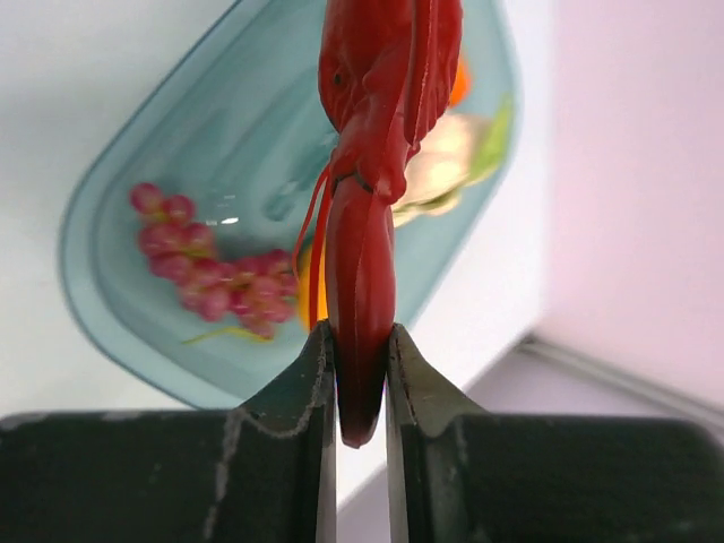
Query: Farther one, pixel (218,259) or pixel (65,156)?
Result: Pixel (218,259) is further.
Query: Guess how far pixel (108,307) is from the lens.
Result: I'd say 28.6 cm.
Query: Hey, which is nearer the camera, pixel (458,136) or pixel (132,236)?
Result: Going with pixel (132,236).
Query: Tell me how far it is between pixel (5,347) and pixel (132,236).
Result: I get 9.5 cm.
Query: For this image, is pixel (5,347) less than 10 cm away from the camera? True or false?
Result: false
